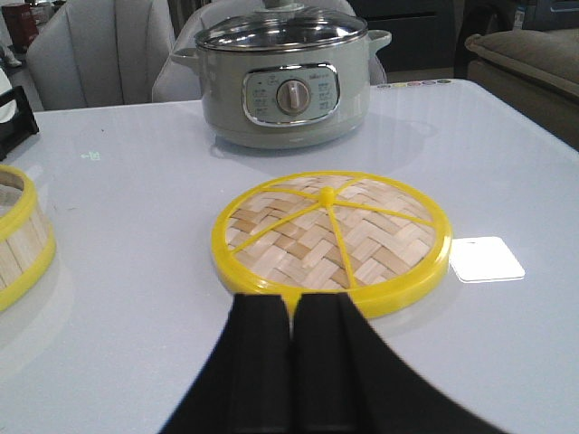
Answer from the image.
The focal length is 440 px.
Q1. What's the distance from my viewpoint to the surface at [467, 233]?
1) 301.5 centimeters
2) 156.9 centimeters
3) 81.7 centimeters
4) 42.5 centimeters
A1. 4)

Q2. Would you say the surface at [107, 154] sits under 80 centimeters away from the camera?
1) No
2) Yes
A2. 2)

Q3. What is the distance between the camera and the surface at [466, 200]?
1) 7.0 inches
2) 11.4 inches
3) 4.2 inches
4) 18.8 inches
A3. 4)

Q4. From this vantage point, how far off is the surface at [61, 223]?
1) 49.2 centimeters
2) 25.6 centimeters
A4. 1)

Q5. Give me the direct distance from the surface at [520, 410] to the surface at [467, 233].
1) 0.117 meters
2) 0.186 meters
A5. 2)

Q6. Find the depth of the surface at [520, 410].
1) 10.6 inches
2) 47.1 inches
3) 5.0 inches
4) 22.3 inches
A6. 1)

